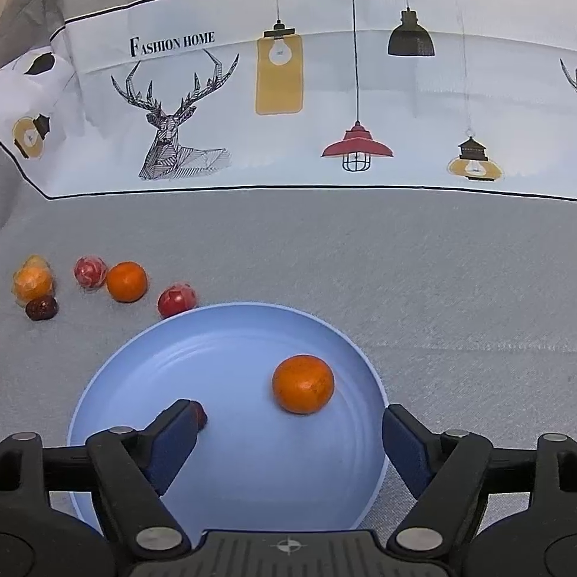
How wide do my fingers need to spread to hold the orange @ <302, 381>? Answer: 38mm, roughly.
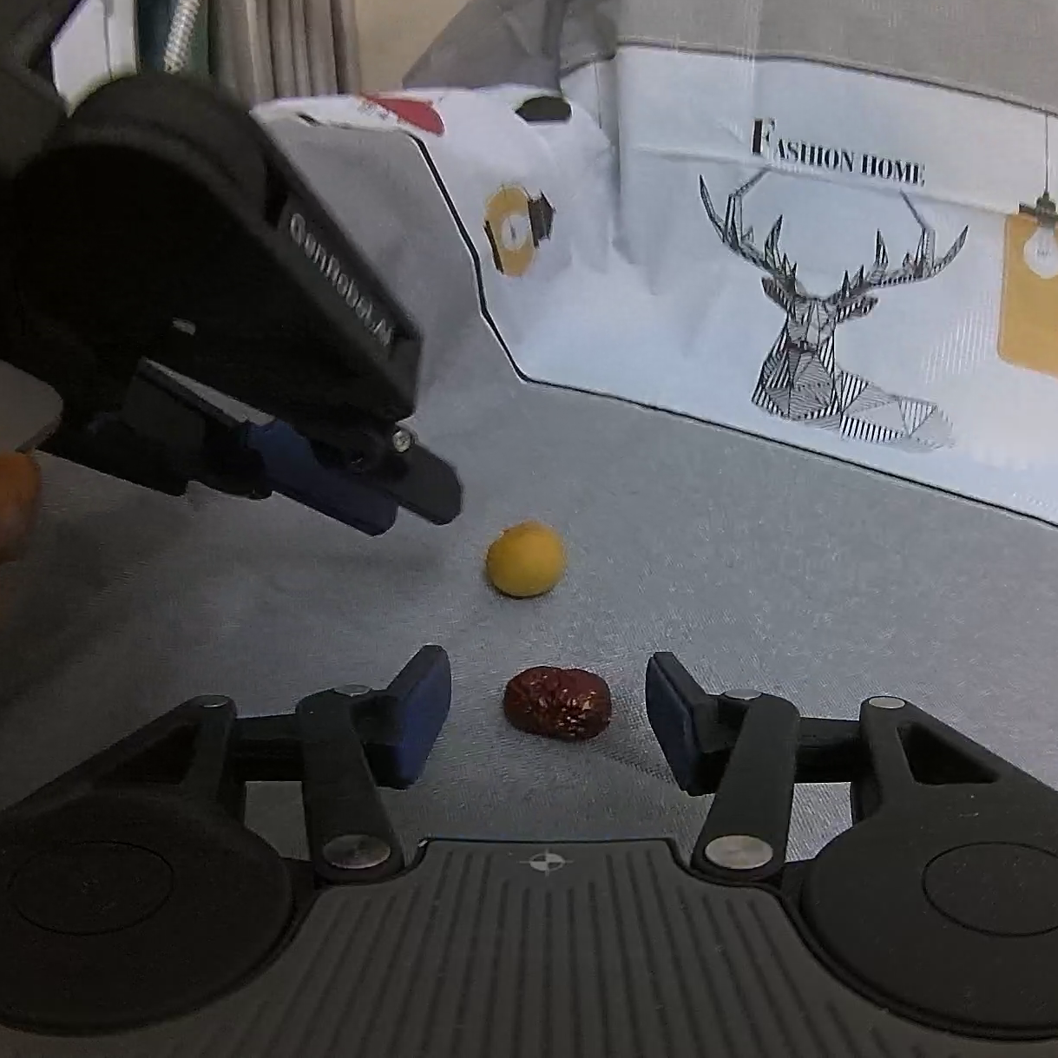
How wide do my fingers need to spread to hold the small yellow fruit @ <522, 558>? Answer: 30mm, roughly.
